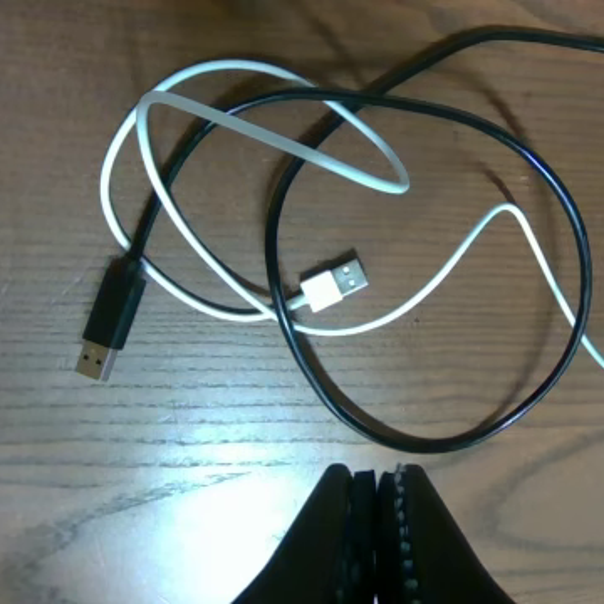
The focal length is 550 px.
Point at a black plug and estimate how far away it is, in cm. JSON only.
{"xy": [121, 291], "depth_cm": 19.6}
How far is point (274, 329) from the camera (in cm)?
22.6
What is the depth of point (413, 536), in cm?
6.8
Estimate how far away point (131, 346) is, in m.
0.210
